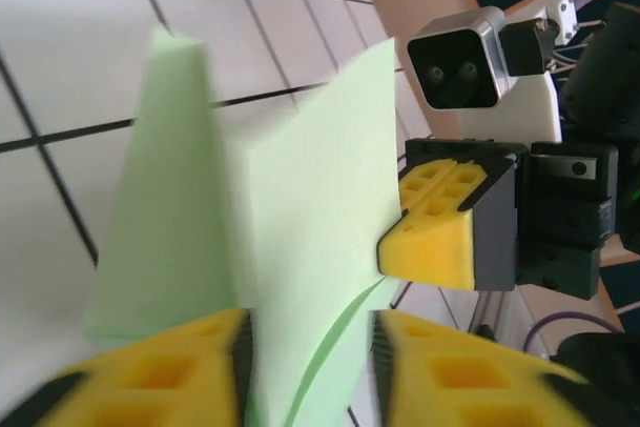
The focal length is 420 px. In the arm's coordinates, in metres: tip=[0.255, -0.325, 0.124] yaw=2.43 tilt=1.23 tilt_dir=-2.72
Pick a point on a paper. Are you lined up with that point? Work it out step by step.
Paper: at (316, 180)
Where the gripper would land if it went straight down: (261, 338)
Gap right in the picture ≈ 0.003 m
Gap up in the picture ≈ 0.041 m
Picture right, in the arm's axes = (cos(yaw), sin(yaw)) = (cos(2.43), sin(2.43)) = (-0.757, 0.653)
Picture up, in the arm's axes = (-sin(yaw), cos(yaw)) = (-0.653, -0.757)
Move = gap right * picture right + gap up * picture up = 0.003 * (-0.757, 0.653) + 0.041 * (-0.653, -0.757) = (-0.029, -0.029) m
Target = tip + move = (0.255, -0.325) + (-0.029, -0.029) = (0.226, -0.354) m
Distance to move = sqrt((-0.029)^2 + (-0.029)^2) = 0.041 m
Lined up (within 0.02 m)? 0.041 >= 0.02, so no
